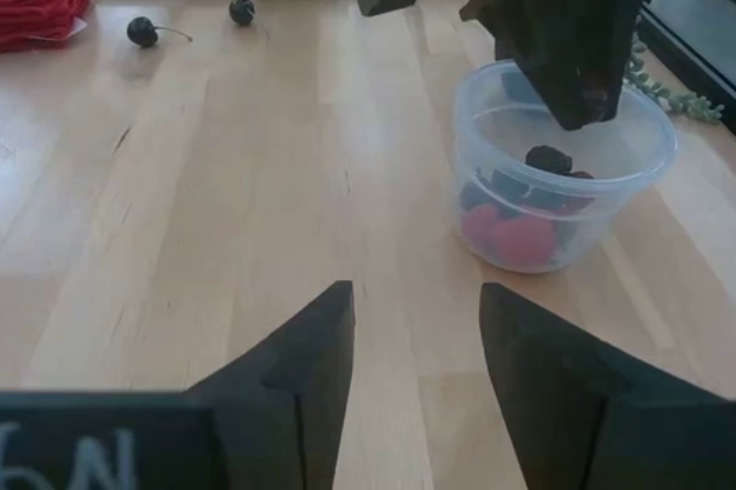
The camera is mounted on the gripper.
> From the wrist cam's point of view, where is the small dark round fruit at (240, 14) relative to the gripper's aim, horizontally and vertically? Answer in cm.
14.0 cm left / 11.0 cm up
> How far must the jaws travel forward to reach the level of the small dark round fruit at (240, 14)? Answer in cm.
39.4 cm
